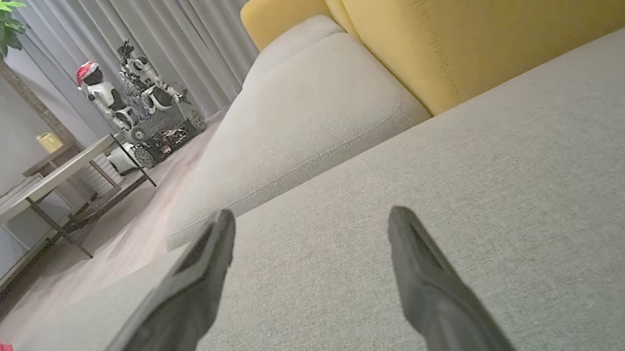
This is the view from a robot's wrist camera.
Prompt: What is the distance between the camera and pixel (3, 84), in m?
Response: ~3.26m

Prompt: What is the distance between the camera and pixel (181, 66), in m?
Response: ~3.80m

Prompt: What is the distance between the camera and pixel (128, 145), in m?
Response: ~3.48m

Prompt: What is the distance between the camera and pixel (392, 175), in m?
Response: ~0.38m

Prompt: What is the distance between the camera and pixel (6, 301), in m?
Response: ~2.35m

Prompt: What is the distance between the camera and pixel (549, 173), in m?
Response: ~0.27m

